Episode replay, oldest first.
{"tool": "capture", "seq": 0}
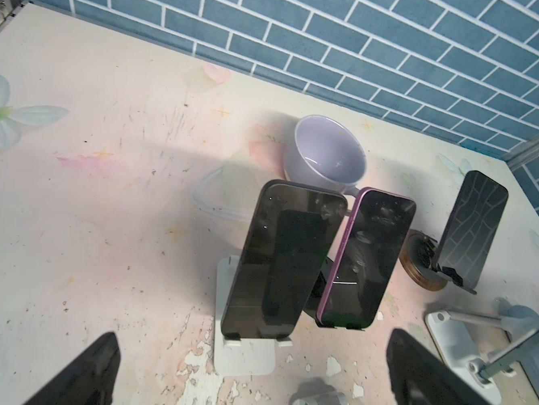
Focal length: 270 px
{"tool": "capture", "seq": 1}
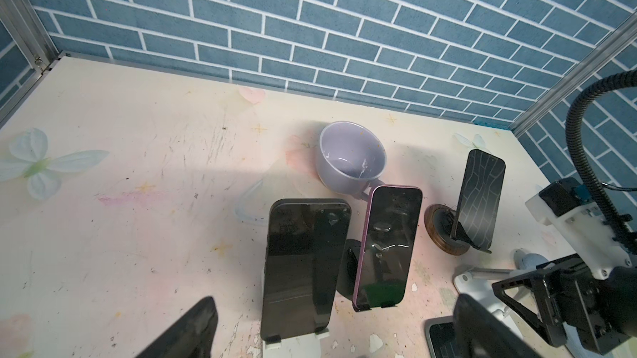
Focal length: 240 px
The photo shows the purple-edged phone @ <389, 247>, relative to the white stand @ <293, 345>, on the right.
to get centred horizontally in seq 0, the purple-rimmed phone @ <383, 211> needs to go left.
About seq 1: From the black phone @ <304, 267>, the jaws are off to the right as seen in the photo.
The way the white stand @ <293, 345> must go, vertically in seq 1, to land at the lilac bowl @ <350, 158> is up.
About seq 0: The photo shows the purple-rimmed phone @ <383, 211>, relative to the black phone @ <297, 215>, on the right.
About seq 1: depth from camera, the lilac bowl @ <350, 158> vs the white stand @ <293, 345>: farther
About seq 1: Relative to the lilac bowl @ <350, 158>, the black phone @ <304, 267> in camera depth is closer.
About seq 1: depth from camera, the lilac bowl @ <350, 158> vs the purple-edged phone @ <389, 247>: farther
